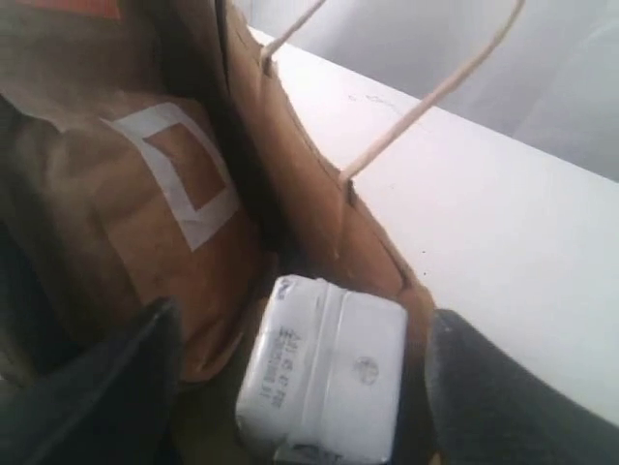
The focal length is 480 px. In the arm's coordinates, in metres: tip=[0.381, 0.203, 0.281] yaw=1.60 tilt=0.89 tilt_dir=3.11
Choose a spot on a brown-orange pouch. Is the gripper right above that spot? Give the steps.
Brown-orange pouch: at (127, 214)
Where the gripper would land: (298, 359)
Offset right in the image ≈ -0.065 m
Offset up in the image ≈ 0.059 m
Image right, in the arm's axes = (cos(yaw), sin(yaw)) = (cos(1.60), sin(1.60)) = (-0.029, 1.000)
Image up, in the arm's axes = (-sin(yaw), cos(yaw)) = (-1.000, -0.029)
Move = offset right × image right + offset up × image up = -0.065 × (-0.029, 1.000) + 0.059 × (-1.000, -0.029) = (-0.057, -0.067) m
Target = tip + move = (0.381, 0.203) + (-0.057, -0.067) = (0.324, 0.136) m
Distance to move = √((-0.057)² + (-0.067)²) = 0.088 m
Lined up (within 0.02 m)? 0.088 ≥ 0.02, so no
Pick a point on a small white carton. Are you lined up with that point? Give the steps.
Small white carton: at (324, 372)
Where the gripper would land: (298, 359)
Offset right in the image ≈ 0.008 m
Offset up in the image ≈ -0.003 m
Image right, in the arm's axes = (cos(yaw), sin(yaw)) = (cos(1.60), sin(1.60)) = (-0.029, 1.000)
Image up, in the arm's axes = (-sin(yaw), cos(yaw)) = (-1.000, -0.029)
Move = offset right × image right + offset up × image up = 0.008 × (-0.029, 1.000) + (-0.003) × (-1.000, -0.029) = (0.003, 0.008) m
Target = tip + move = (0.381, 0.203) + (0.003, 0.008) = (0.384, 0.211) m
Distance to move = √(0.003² + 0.008²) = 0.009 m
Lined up (within 0.02 m)? 0.009 < 0.02, so yes
